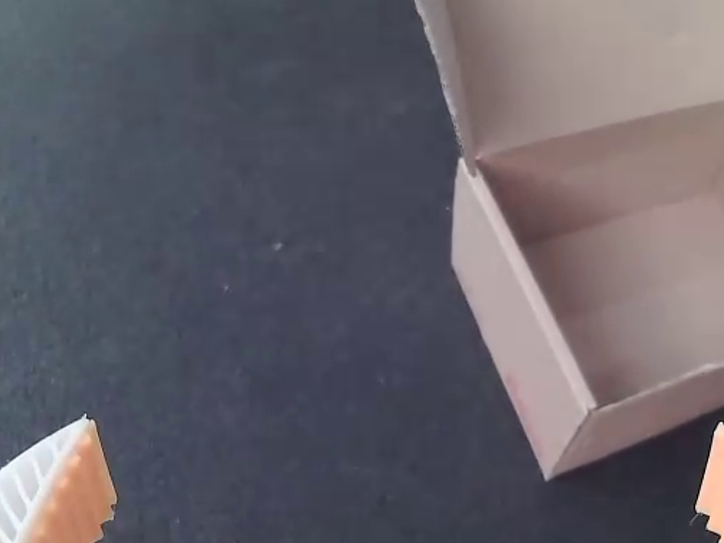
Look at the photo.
(1) Along the viewing direction, how far away is the box at (521, 365)?
A) 34.2 cm B) 21.6 cm
Solution: A
(2) Say the depth of the spot at (507, 314).
A) 52.2 cm B) 79.5 cm C) 22.5 cm D) 34.2 cm
Solution: D
(3) If I'm looking through this camera, how far away is the spot at (533, 427)?
A) 35.4 cm B) 58.3 cm
Solution: A
(4) Tell me the depth offset from the spot at (456, 408) to the spot at (45, 72).
A) 14.1 cm B) 53.3 cm C) 27.4 cm
Solution: A
(5) Estimate depth: the spot at (382, 414).
A) 37.6 cm B) 69.0 cm
Solution: A
(6) How far do you reckon the box at (521, 365) is from the spot at (45, 72)?
A) 39.7 cm B) 81.2 cm
Solution: A
(7) So how far away from us is the spot at (170, 262) in this picture?
A) 27.6 cm B) 42.5 cm C) 65.4 cm
Solution: B
(8) Could you estimate how far the spot at (193, 370) is from the camera?
A) 39.2 cm B) 64.9 cm
Solution: A
